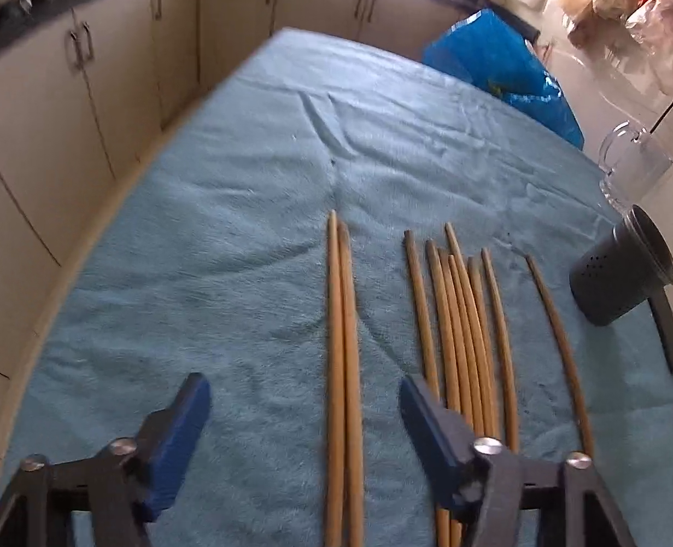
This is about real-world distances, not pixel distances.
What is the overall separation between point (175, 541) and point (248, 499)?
4.6cm

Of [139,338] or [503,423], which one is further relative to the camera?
[503,423]

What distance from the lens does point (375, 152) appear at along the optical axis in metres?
0.34

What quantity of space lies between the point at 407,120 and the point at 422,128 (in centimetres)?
2.3

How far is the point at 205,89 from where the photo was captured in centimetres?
142.9

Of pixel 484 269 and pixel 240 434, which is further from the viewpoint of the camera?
pixel 484 269

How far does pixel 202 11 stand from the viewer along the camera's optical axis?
1.07 metres

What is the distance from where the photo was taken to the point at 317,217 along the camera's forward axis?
0.26 metres

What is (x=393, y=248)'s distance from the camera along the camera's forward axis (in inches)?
10.42

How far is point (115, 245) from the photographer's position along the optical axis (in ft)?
0.60

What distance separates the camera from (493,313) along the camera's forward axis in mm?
256

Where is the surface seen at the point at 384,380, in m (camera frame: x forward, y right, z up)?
(0.199, 0.031, -0.066)

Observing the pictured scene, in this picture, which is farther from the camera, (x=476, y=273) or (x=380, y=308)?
(x=476, y=273)

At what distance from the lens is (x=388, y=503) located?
6.15 inches

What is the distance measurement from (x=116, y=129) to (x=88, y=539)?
129.6 centimetres

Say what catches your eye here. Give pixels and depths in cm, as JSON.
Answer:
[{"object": "blue cloth", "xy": [226, 231], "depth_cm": 21.8}]

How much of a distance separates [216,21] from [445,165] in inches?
55.15

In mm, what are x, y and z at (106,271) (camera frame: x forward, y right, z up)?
(171, -140, 3)
